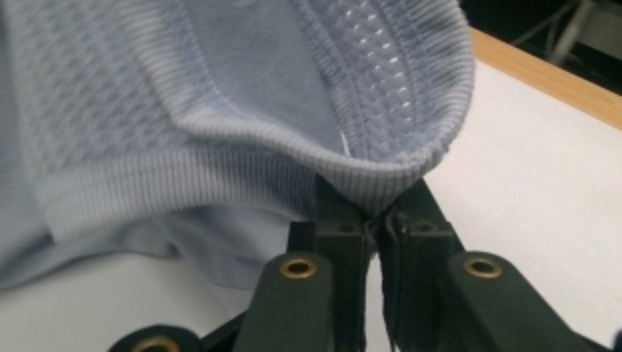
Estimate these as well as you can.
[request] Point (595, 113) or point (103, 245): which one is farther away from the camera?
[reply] point (595, 113)
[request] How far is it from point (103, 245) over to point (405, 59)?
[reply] Straight line: 0.137 m.
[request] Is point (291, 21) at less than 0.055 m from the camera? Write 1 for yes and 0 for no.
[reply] 0
